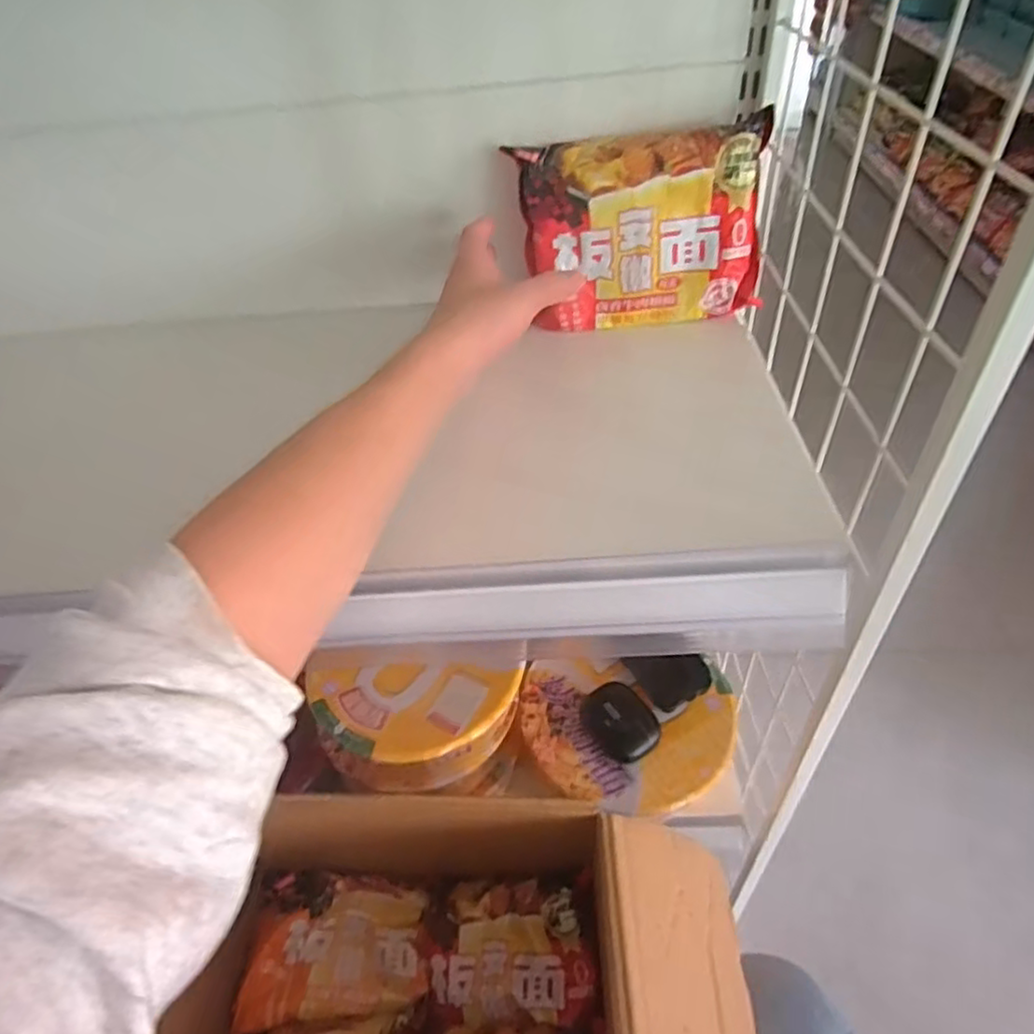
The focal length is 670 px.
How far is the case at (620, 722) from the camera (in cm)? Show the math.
Endpoints: (594, 689), (645, 755)
Physical size ≈ 6.3 cm
Size in pixels = √((645 − 594)² + (755 − 689)²) = 83 px
Distance from the camera = focal length × physical size ÷ size in pixels = 670 × 6.3 ÷ 83 = 50.9 cm
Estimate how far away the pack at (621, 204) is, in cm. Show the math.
Endpoints: (501, 152), (773, 107)
Physical size ≈ 20.2 cm
Size in pixels = √((773 − 501)² + (152 − 107)²) = 276 px
Distance from the camera = focal length × physical size ÷ size in pixels = 670 × 20.2 ÷ 276 = 49.0 cm
